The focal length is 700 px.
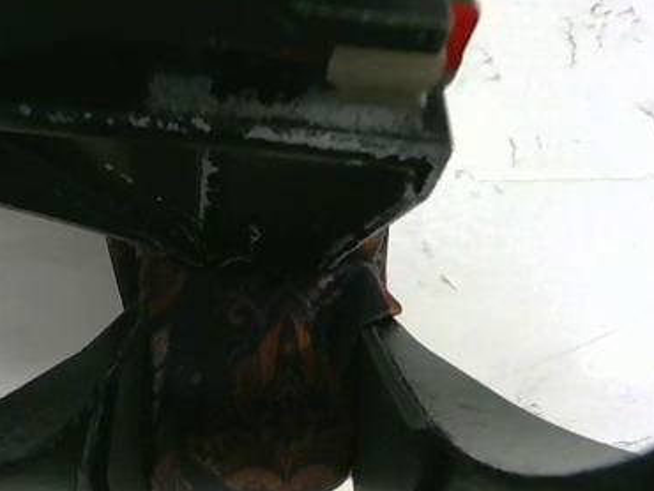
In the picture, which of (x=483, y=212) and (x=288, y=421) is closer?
(x=288, y=421)

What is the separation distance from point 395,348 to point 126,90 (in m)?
0.061

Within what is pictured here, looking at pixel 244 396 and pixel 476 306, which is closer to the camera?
pixel 244 396

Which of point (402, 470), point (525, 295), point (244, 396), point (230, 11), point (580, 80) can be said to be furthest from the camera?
point (525, 295)

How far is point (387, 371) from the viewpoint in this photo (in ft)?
0.318

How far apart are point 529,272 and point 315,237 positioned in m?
0.093

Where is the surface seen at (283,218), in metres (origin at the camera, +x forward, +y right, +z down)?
(0.096, -0.006, -0.004)

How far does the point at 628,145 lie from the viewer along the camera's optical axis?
6.69 inches

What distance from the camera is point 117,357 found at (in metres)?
0.098

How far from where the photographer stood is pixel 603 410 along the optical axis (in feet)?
0.670

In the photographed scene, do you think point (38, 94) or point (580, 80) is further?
point (580, 80)

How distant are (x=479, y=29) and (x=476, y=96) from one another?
0.015 m

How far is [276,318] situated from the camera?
0.381 feet

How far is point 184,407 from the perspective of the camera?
4.45 inches

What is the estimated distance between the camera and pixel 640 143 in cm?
17.1

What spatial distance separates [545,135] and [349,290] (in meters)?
0.071

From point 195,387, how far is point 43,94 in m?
0.065

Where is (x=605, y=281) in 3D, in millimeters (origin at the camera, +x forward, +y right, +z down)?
(185, 71, 9)

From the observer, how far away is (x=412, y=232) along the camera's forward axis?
0.167 meters

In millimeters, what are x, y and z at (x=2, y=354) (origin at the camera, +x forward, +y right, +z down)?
(155, -75, 25)

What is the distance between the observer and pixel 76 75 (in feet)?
0.200

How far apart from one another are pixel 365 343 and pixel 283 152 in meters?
0.053

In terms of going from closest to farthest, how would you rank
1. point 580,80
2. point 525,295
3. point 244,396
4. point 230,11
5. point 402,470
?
point 230,11 → point 402,470 → point 244,396 → point 580,80 → point 525,295
